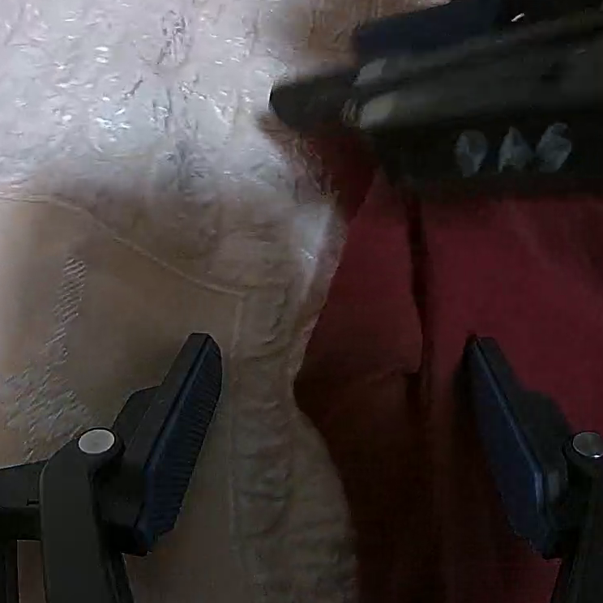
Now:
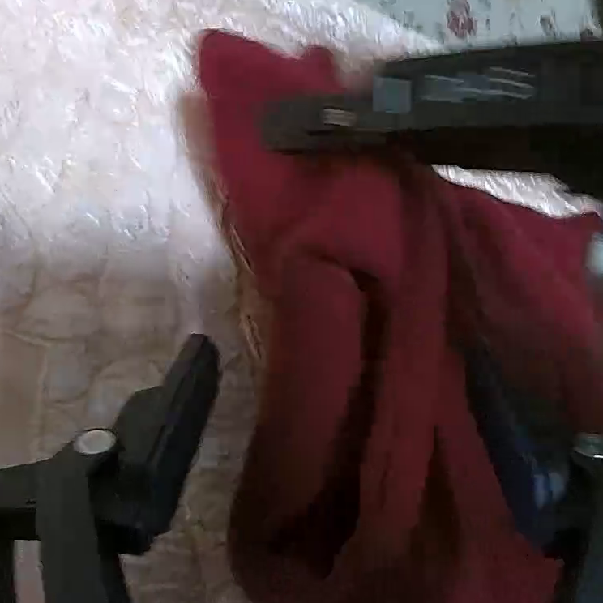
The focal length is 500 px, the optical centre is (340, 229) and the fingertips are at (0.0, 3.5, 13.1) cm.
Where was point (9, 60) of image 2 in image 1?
out of view
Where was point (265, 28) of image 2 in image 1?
out of view
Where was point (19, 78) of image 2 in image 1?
[184, 4]
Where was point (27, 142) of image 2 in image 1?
[198, 71]
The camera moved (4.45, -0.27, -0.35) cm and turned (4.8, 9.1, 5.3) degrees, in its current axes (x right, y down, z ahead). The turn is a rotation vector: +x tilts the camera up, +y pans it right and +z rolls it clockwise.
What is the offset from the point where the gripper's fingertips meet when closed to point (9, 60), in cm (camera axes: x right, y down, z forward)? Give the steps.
Same point in image 1: out of view, so can't triangulate
Depth by eye: about 19.0 cm
Right of the camera: about -15.8 cm
Down from the camera: about -8.1 cm
From the fingertips = (right, down, depth) - fingertips = (-15.8, -8.1, 19.0) - (0.0, 3.5, 13.1) = (-15.8, -11.6, 5.9) cm
Between the fingers? no
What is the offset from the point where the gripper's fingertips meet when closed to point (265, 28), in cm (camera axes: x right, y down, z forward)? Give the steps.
Same point in image 1: out of view, so can't triangulate
Depth by eye: about 26.1 cm
Right of the camera: about -4.2 cm
Down from the camera: about -11.2 cm
From the fingertips = (right, down, depth) - fingertips = (-4.2, -11.2, 26.1) - (0.0, 3.5, 13.1) = (-4.2, -14.7, 13.0) cm
Between the fingers? no
